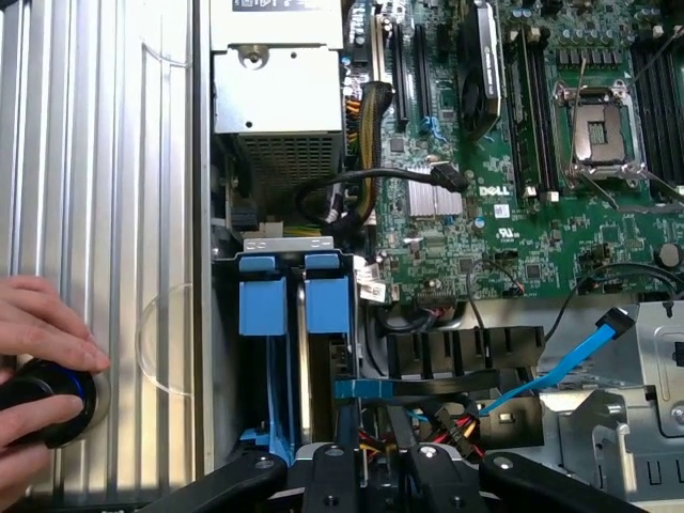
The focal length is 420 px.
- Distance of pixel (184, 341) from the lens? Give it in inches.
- 14.0 in
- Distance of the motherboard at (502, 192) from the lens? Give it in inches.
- 14.4 in
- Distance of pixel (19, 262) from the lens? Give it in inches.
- 14.0 in
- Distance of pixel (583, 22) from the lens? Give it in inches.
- 15.4 in
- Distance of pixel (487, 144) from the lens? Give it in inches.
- 14.6 in
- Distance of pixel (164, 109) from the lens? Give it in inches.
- 15.0 in
